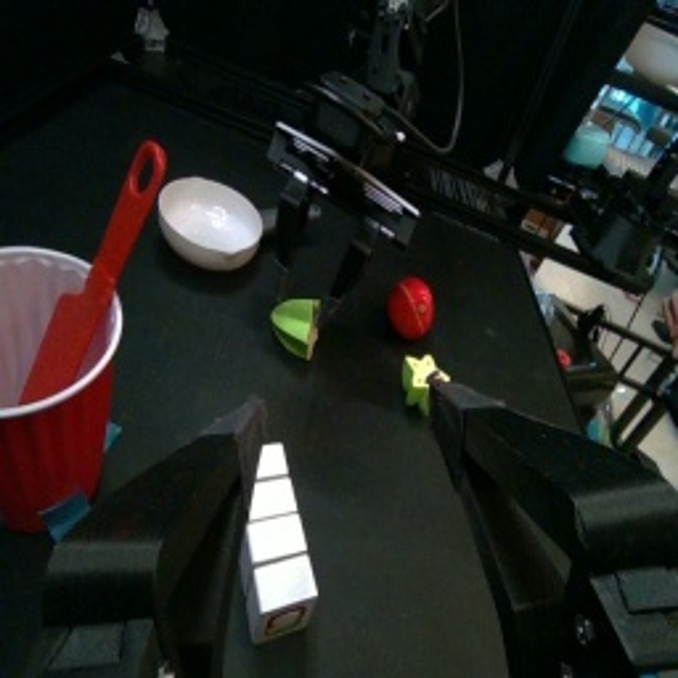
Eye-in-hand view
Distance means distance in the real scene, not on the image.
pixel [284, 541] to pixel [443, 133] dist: 33.4 inches.
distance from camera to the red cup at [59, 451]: 9.1 inches.
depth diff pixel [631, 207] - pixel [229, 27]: -5.4 inches.
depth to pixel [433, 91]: 35.3 inches.
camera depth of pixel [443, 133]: 36.9 inches.
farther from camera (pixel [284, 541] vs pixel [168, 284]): Pixel [168, 284].
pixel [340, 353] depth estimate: 18.1 inches.
